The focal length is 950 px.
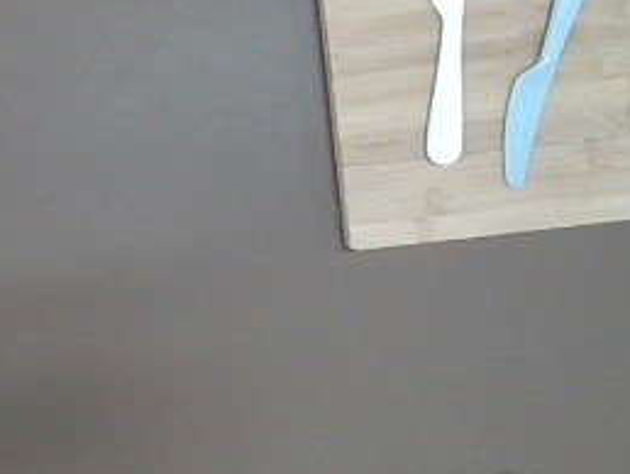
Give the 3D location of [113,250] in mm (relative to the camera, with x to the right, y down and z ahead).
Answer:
(-132, 9, 610)

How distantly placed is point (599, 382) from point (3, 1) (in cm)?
46.6

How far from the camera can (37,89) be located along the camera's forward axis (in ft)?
1.94

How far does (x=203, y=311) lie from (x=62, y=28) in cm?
20.7

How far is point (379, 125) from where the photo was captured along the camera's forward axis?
0.62 meters

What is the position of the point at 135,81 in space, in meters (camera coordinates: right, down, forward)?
(-0.117, -0.101, 0.602)

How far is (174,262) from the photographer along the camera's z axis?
0.62 m

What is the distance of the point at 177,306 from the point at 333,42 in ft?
0.65

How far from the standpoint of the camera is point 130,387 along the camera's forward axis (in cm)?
62.0

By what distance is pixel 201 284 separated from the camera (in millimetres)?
622

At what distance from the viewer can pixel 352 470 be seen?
0.65m

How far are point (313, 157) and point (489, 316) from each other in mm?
156

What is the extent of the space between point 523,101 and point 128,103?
253 millimetres

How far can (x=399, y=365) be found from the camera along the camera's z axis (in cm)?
64.9

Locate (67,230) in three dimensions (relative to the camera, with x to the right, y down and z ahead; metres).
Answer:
(-0.162, -0.004, 0.603)

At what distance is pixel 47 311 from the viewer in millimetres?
606

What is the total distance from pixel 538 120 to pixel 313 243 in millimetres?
162

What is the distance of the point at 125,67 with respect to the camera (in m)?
0.60
